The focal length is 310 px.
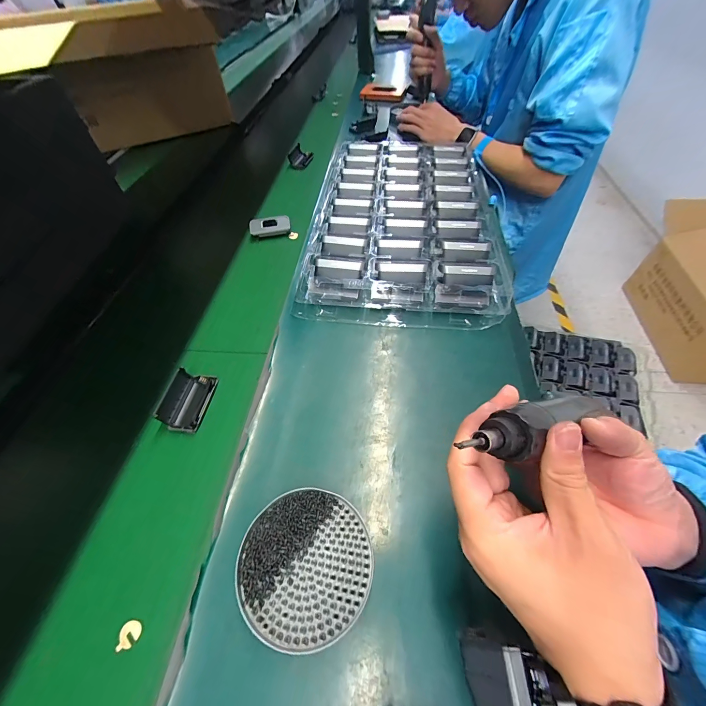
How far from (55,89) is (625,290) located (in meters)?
1.964

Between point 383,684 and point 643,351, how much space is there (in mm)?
1556

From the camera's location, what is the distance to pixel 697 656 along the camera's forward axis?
7.70 inches

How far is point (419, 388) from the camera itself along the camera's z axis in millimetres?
389

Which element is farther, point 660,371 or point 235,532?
point 660,371

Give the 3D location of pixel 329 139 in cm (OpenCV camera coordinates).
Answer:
(-7.8, -71.4, 105.4)

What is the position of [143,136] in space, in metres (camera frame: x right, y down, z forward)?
(-0.632, -0.652, 0.949)

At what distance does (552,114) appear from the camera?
564 millimetres

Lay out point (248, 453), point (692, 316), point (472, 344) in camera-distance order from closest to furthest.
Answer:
point (248, 453)
point (472, 344)
point (692, 316)

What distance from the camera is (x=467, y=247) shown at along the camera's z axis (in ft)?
1.533

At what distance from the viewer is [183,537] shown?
32.4cm

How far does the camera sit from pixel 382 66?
1.610 m

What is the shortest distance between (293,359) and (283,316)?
78 millimetres

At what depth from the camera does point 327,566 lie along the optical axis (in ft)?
0.891

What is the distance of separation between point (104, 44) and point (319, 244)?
928 millimetres

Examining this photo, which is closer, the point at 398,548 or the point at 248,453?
the point at 398,548

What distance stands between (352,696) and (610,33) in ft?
2.932

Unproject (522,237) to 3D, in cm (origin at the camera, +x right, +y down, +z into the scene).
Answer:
(42.9, -29.2, 79.5)

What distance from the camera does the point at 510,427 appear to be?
17.6cm

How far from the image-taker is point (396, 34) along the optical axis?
5.076ft

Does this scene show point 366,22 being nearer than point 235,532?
No

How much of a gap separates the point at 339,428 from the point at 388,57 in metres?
1.940

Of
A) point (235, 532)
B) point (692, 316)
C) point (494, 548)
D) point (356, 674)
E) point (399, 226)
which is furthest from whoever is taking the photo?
point (692, 316)
